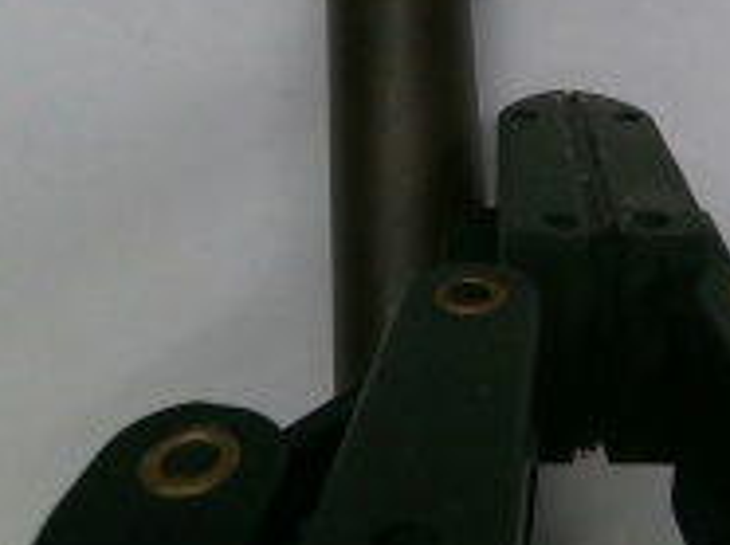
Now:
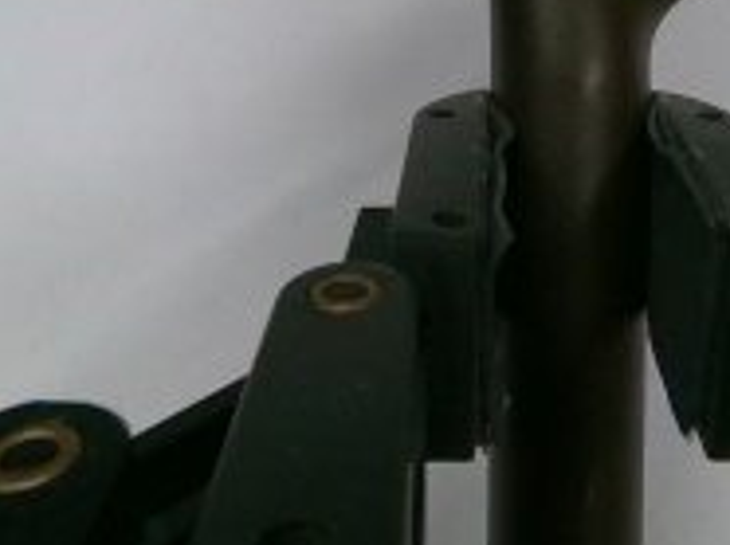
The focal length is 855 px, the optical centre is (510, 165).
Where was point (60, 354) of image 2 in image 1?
out of view
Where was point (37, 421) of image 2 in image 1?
on the gripper
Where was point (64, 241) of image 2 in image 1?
out of view
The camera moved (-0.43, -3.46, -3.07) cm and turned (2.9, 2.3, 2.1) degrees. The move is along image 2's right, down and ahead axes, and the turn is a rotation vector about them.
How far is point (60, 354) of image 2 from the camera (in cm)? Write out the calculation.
In image 1: out of view, so can't triangulate
Estimated depth ≈ 14.7 cm
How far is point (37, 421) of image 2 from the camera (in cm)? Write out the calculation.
In image 1: it moves with the camera, so can't triangulate
Estimated depth ≈ 6.4 cm
